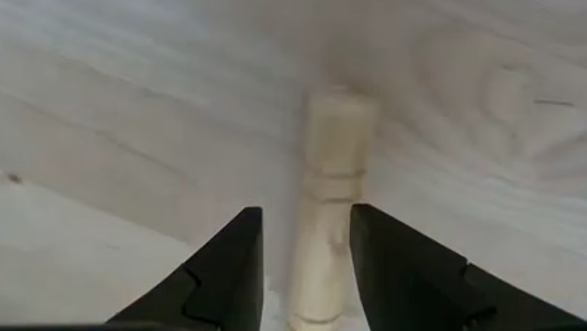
- camera to the spot at column 524, row 148 distance pls
(Unit: centimetres)
- Approximately 12.6 centimeters.
- How long would a straight line from the spot at column 176, row 169 to the spot at column 285, row 84 be, in centimetres?
- Approximately 4.3 centimeters.
- If I drew a straight line from the spot at column 125, row 262 to the spot at column 554, row 110, how long would it be, in centimetres?
- Approximately 13.8 centimeters.
- In three-dimensional space, how far apart are the spot at column 524, row 148 and the spot at column 507, row 295, in centimetres?
- Approximately 7.1 centimeters.
- is the spot at column 507, row 295 more distant from the lens than the spot at column 285, row 84
- No.
